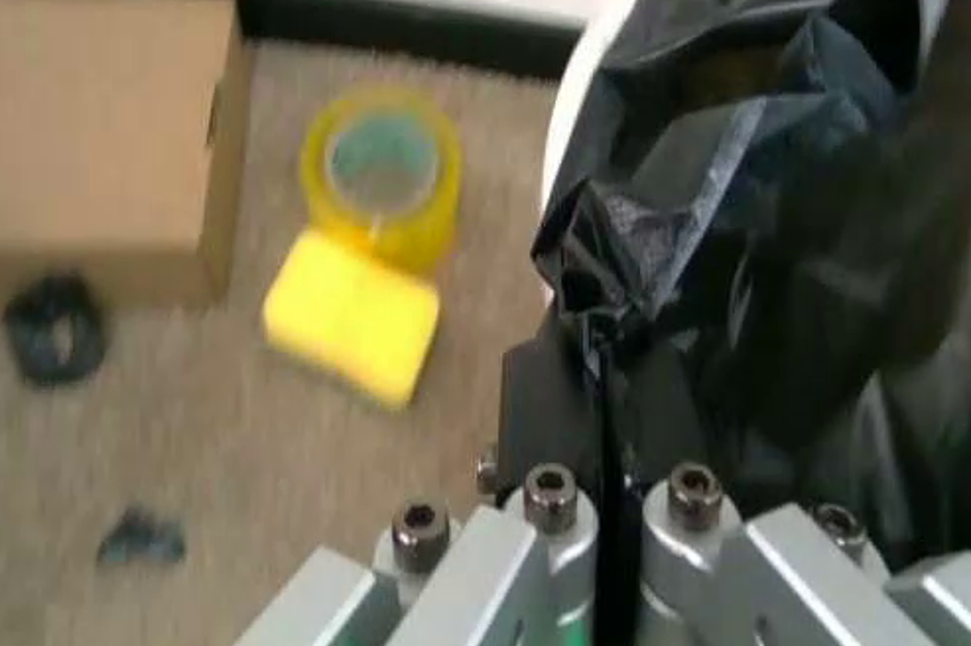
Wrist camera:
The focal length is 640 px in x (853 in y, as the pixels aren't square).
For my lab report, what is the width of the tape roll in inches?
4.8
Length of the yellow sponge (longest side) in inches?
4.5
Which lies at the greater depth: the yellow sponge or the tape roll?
tape roll
